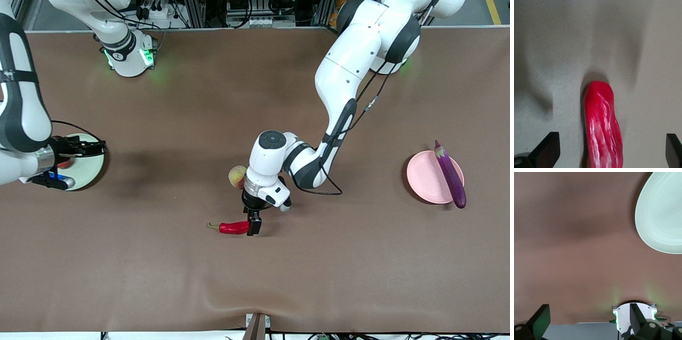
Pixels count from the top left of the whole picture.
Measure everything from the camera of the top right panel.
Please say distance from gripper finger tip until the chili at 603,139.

I'd put it at 1.4 cm.

